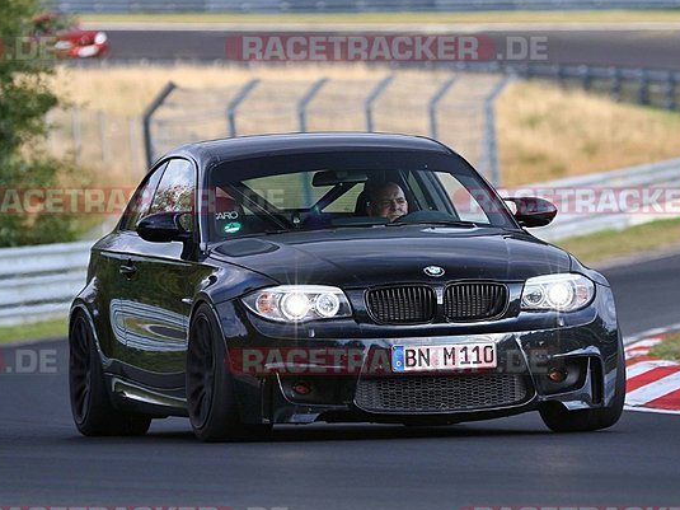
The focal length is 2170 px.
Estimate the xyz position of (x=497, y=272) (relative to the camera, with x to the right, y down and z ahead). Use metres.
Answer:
(0.69, 0.08, 9.51)

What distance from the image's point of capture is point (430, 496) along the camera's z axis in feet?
25.2

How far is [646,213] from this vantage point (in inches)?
1052

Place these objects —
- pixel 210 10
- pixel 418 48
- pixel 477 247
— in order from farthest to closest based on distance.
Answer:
pixel 210 10 > pixel 418 48 > pixel 477 247

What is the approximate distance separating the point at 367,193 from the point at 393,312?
1.23m

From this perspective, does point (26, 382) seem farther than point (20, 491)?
Yes

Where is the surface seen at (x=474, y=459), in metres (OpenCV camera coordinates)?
(0.55, 0.83, 8.79)

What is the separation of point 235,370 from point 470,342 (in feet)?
3.38

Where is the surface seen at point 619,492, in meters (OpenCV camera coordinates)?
(0.99, 0.84, 7.68)

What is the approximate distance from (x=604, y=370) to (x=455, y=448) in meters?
0.91

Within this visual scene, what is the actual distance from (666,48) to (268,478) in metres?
39.1

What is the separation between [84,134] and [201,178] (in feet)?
94.6

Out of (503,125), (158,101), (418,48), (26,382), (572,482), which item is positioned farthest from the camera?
(418,48)

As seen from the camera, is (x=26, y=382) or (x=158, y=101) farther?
(x=158, y=101)

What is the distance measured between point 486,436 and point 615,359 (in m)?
0.69

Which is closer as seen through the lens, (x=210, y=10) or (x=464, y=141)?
(x=464, y=141)

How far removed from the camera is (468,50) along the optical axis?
4594 cm

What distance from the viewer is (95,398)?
11358 mm

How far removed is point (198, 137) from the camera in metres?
32.5

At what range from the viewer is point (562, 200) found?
2591 centimetres

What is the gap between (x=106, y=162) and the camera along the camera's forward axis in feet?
120

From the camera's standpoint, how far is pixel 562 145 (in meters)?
38.6

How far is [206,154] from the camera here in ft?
35.4
